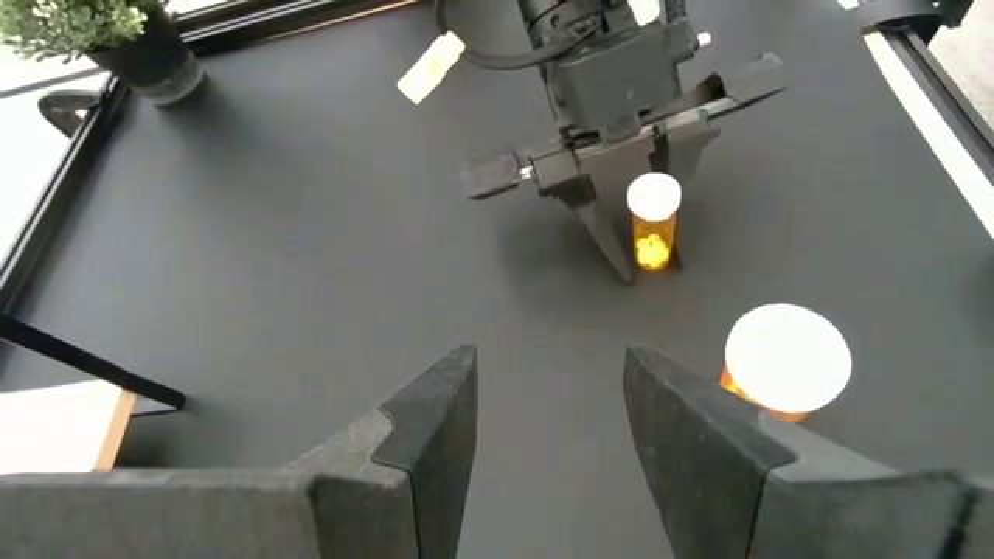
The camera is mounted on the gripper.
**Question:** Please give distance of the small bottle at (654,191) from the white cap at (788,359).
**Answer:** 10.8 cm

**Question:** Which is the far one, the white cap at (788,359) or the small bottle at (654,191)?
**Answer:** The small bottle, it's more distant.

**Question:** Ignore everything else; how wide is the small bottle at (654,191)?
**Answer:** Maybe 2.1 cm.

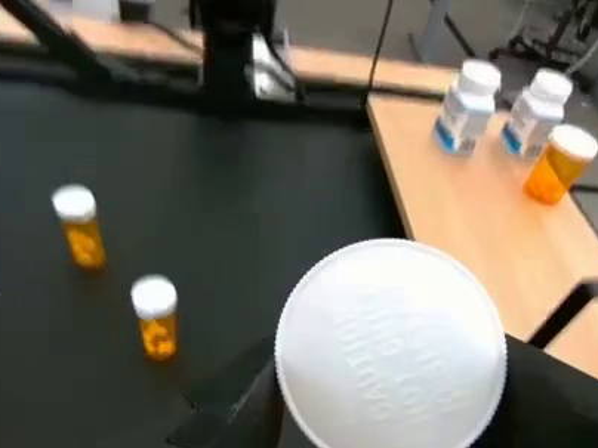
**Question:** Please give distance of the small bottle at (74,201) from the white bottle at (469,96).
**Answer:** 36.3 cm

**Question:** Which is the far one, the white cap at (390,348) or the small bottle at (74,201)?
**Answer:** The small bottle, it's more distant.

**Question:** Ignore everything else; how wide is the white bottle at (469,96)?
**Answer:** Maybe 5.0 cm.

